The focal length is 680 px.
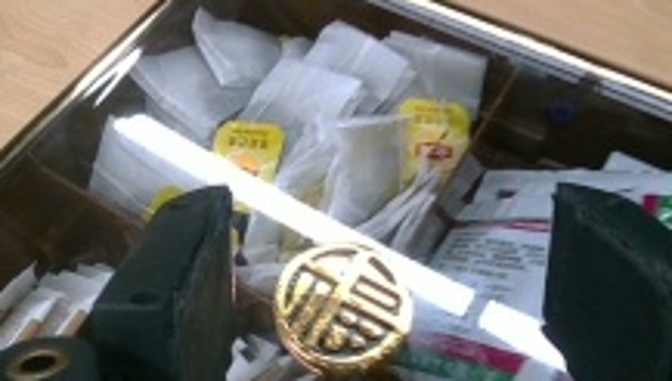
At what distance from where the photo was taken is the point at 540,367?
0.184m

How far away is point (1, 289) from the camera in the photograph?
0.224 meters

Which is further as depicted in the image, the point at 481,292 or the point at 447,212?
the point at 447,212

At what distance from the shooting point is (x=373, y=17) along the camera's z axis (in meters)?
0.263

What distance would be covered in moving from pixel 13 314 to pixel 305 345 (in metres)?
0.107

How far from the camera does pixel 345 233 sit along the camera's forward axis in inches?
8.49

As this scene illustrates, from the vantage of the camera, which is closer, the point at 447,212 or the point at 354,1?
the point at 447,212

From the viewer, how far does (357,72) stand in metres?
0.249

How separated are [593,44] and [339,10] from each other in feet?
0.428

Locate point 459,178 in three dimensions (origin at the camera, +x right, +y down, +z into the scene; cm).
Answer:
(4.3, -0.4, 23.7)

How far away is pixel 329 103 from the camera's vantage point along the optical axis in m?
0.231

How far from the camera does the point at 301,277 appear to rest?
0.538ft

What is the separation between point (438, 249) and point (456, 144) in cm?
3.9

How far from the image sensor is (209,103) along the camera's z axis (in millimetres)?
246

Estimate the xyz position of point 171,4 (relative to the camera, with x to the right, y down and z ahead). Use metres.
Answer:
(-0.062, -0.071, 0.254)

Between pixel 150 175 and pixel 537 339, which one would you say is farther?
pixel 150 175

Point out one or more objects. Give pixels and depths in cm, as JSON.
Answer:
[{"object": "tray", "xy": [144, 48], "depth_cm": 24.7}]

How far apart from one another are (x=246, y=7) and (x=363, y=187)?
0.102m
